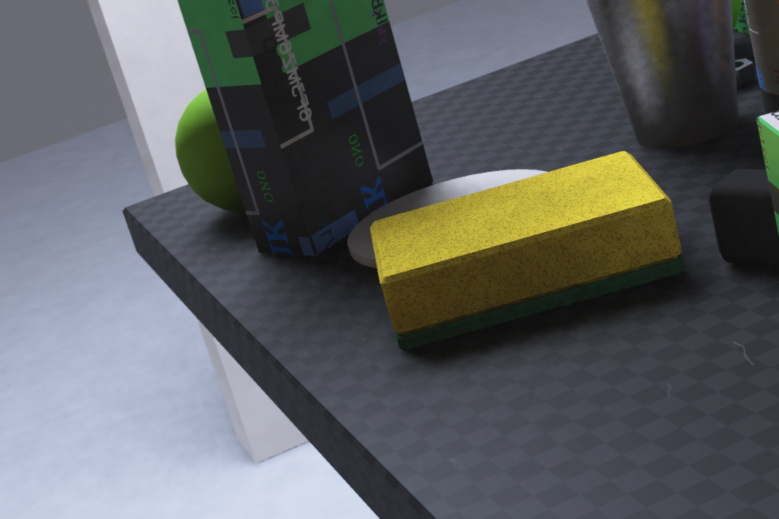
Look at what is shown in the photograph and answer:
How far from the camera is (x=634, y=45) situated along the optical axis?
659mm

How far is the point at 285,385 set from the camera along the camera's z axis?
0.56 metres

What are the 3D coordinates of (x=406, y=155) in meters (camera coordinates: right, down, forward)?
(0.008, -0.051, 0.713)

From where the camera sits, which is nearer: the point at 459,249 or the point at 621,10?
the point at 459,249

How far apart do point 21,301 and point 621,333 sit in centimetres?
302.1

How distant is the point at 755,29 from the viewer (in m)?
0.57

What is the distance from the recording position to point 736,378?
45.5 centimetres

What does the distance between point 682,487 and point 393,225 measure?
213mm

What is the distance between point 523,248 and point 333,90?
17.8 cm

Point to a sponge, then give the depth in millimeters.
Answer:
(524, 249), 533 millimeters

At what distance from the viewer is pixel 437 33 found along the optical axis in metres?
4.91

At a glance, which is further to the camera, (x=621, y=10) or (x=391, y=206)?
(x=391, y=206)

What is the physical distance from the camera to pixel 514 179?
68.5 cm

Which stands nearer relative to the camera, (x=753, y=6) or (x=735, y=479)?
(x=735, y=479)

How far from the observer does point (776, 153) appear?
43.9cm

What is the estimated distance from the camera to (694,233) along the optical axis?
575 millimetres

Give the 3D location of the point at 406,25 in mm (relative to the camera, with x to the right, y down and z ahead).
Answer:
(62, -829, 5183)

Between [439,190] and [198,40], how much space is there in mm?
135
